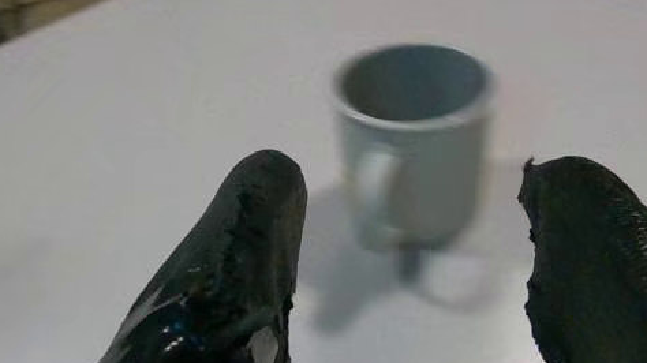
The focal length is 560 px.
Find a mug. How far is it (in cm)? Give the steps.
Position in the image: (399, 198)
Edge pixels: (342, 148), (484, 144)
Apparent size = sqrt((484 - 342)**2 + (148 - 144)**2) = 142 px
True size ~ 6.0 cm
Distance from the camera = focal length * true size / apparent size = 560 * 6.0 / 142 = 23.7 cm
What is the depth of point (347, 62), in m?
0.249
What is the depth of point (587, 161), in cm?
8.8
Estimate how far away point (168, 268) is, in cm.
6.6
